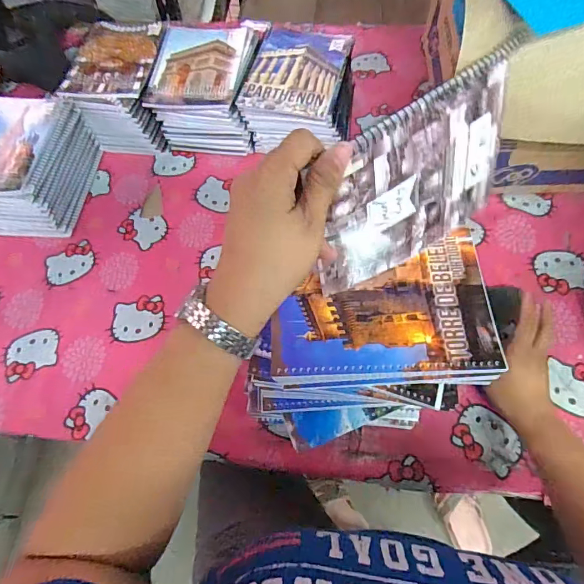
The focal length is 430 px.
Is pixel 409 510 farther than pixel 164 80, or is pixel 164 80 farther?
pixel 409 510

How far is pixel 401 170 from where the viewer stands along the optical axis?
0.328 meters

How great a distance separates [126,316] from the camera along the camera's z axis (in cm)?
65.6

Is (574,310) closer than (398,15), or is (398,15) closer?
(574,310)

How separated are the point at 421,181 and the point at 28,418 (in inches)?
22.99

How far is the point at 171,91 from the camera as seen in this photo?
71.0cm

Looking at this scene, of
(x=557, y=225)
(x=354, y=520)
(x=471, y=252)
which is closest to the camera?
(x=471, y=252)

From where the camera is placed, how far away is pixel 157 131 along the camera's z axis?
76.6 cm

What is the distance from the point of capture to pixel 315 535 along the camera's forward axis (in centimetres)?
28.0

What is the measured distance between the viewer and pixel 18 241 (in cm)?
72.7

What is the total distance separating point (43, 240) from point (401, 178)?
637 mm

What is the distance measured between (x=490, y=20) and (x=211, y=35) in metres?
0.493

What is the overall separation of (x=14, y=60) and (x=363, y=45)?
0.720m

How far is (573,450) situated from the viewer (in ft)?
1.433

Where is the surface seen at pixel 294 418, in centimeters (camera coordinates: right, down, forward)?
(0.3, 13.5, 46.0)

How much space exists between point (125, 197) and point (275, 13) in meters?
1.100

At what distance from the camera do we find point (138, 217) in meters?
0.736

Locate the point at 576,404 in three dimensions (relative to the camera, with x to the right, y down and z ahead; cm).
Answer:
(36.9, 14.6, 55.7)

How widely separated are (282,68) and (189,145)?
0.213m

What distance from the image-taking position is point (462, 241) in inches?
16.54

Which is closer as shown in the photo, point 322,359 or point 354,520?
point 322,359

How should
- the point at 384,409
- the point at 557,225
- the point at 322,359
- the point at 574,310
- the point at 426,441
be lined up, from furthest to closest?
the point at 557,225, the point at 574,310, the point at 426,441, the point at 384,409, the point at 322,359

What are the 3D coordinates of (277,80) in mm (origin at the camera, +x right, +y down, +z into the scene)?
(-23, -347, 702)
